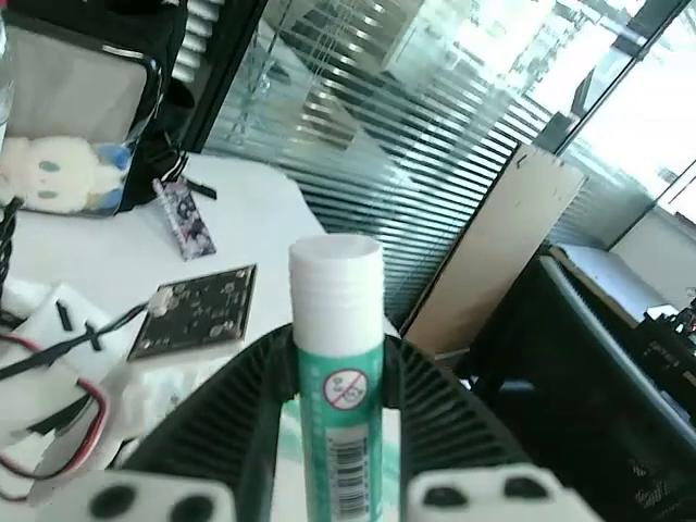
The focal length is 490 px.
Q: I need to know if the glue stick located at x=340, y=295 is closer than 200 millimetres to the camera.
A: yes
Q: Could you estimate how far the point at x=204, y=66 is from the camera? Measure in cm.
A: 76.6 centimetres
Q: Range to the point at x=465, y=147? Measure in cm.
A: 124.5 centimetres
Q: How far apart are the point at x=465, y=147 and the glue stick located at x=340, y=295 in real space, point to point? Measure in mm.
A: 1204 millimetres
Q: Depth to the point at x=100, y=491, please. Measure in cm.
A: 7.3 centimetres
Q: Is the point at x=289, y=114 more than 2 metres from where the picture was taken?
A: no
